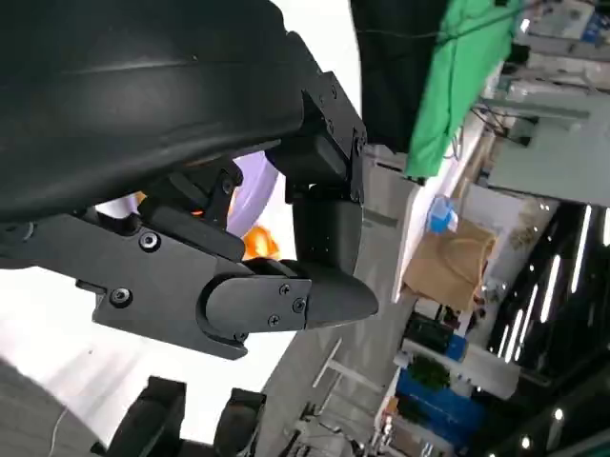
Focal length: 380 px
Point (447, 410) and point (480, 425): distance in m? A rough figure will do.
0.5
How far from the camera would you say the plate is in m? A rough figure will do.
0.4
